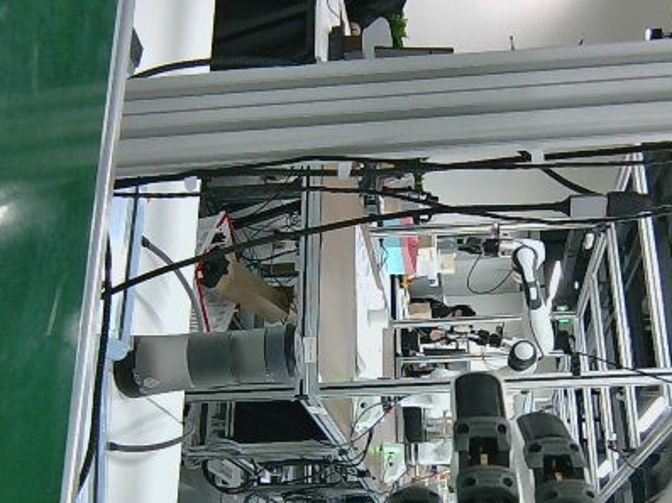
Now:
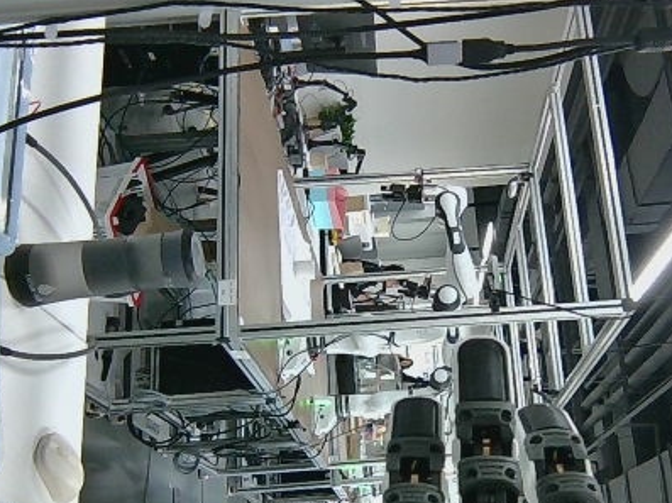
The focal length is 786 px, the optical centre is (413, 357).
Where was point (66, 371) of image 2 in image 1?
[164, 458]
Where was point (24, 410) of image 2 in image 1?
[126, 502]
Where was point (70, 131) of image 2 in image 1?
[175, 223]
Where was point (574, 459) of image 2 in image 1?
on the gripper
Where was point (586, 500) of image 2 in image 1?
on the gripper
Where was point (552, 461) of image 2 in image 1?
on the gripper
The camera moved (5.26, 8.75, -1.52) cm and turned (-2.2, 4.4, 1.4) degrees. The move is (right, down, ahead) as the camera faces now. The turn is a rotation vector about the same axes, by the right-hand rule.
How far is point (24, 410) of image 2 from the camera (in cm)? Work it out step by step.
Same point in image 1: (126, 502)
Lens distortion: small
Corrected for the turn = (126, 502) rotated by (2.2, -4.4, -1.4) degrees = (61, 483)
Parallax in y = 483 - 410 = 73 px
Pixels from centre = 483 - 357 = 126 px
Depth = (focal length · move down - pixels from centre · move ahead) / parallax = (786 · 8.75 - 126 · (-1.52)) / 73 = (6877.5 - (-191.52)) / 73 = 7069.02 / 73 = 96.8 cm
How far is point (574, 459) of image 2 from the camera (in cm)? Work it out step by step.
Same point in image 1: it moves with the camera, so can't triangulate
Depth ≈ 25.2 cm
